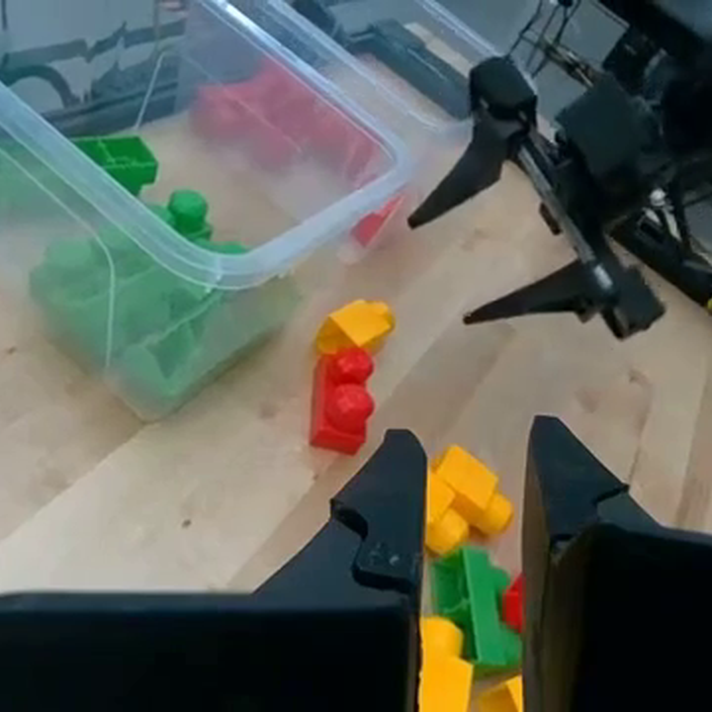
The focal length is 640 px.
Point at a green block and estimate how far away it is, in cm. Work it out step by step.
Location: (469, 582)
Edge pixels: (463, 546), (484, 673)
Size in pixels = sqrt((484 - 463)**2 + (673 - 546)**2) = 129 px
Physical size ~ 6.5 cm
Distance from the camera = focal length * physical size / size in pixels = 640 * 6.5 / 129 = 32.2 cm
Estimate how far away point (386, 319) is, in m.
0.464
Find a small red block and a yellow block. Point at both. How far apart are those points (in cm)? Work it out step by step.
Small red block: pixel (341, 414), depth ~ 39.2 cm
Yellow block: pixel (358, 325), depth ~ 44.1 cm
Offset across the image ~ 5.8 cm
Depth offset = 44.1 - 39.2 = 4.9 cm
Distance = sqrt(offset across the image**2 + depth offset**2) = sqrt(5.8**2 + 4.9**2) = 7.6 cm
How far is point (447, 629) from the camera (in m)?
0.330
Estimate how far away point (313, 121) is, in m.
0.398
